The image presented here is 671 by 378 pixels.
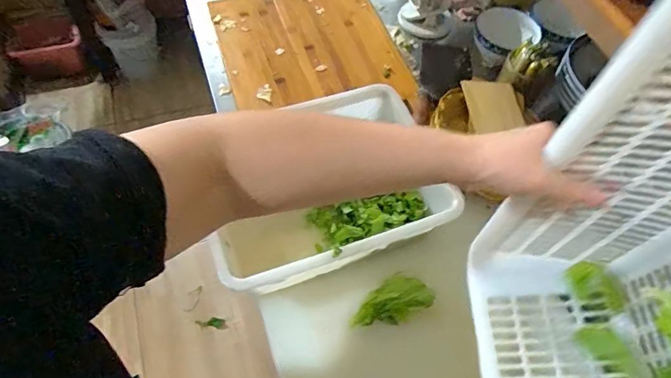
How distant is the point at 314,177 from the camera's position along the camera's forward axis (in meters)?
0.345

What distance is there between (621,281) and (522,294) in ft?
0.345

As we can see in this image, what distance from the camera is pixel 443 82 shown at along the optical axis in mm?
922

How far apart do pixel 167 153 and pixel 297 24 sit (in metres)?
0.708

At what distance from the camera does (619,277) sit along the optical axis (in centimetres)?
51.9

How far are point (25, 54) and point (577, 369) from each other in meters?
2.105

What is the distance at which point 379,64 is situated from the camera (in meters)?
0.908

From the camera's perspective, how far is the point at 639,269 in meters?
0.490

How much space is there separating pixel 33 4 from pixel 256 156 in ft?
6.139

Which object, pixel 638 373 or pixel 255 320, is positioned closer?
pixel 638 373

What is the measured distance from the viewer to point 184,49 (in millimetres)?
1808

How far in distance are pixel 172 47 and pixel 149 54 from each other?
0.112 m

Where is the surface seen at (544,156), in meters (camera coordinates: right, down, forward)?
(0.162, -0.025, 0.356)

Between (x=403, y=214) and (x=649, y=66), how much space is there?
436 mm

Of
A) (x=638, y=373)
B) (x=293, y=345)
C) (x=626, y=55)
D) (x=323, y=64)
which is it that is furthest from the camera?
(x=323, y=64)

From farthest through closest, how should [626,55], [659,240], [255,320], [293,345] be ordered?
[255,320] > [293,345] > [659,240] > [626,55]

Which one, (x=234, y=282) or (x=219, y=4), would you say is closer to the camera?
(x=234, y=282)

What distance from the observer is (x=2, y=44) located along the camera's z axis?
1.739 metres

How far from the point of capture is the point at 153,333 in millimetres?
1454

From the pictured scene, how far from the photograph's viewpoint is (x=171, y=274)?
1476 millimetres

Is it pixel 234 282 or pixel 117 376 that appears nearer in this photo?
pixel 117 376

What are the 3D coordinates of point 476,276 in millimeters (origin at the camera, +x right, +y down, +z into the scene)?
(169, 104, 552)

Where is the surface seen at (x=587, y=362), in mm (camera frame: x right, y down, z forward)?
(277, 191, 507)
